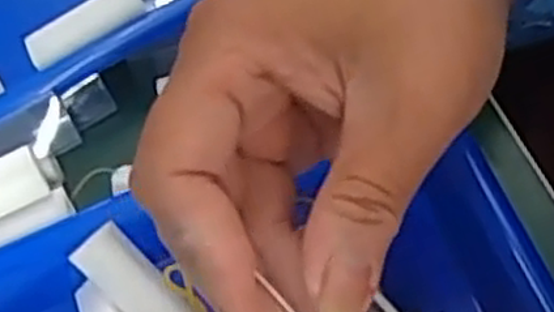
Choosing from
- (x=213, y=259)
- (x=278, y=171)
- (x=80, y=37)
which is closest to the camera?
(x=213, y=259)

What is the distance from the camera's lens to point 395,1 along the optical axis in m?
0.201

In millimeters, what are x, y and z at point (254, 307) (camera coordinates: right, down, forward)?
(-5, 33, 199)

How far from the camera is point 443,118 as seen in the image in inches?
8.09

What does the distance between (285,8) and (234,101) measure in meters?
0.024

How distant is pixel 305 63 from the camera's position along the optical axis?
205 millimetres

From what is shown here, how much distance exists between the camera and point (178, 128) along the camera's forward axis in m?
0.198

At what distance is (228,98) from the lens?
201 millimetres

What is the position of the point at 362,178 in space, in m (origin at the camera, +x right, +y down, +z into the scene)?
(0.019, 0.005, 0.202)

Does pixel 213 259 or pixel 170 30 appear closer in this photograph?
pixel 213 259

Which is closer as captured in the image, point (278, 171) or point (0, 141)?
point (278, 171)

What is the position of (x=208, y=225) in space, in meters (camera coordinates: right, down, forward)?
(-0.015, 0.015, 0.198)

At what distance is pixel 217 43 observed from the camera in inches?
7.91

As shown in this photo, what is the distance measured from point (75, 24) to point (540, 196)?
0.183 meters

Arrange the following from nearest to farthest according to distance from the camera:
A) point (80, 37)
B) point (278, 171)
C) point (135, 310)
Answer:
point (278, 171) → point (135, 310) → point (80, 37)

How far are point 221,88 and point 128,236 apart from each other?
114 mm

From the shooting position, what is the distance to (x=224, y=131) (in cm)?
20.2

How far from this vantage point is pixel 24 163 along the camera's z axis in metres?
0.312

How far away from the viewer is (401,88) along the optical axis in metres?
0.201

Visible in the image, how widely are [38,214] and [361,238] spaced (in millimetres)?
147

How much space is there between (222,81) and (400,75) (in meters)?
0.039

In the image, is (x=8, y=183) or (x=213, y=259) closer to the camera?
(x=213, y=259)

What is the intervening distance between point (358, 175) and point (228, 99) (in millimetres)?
34
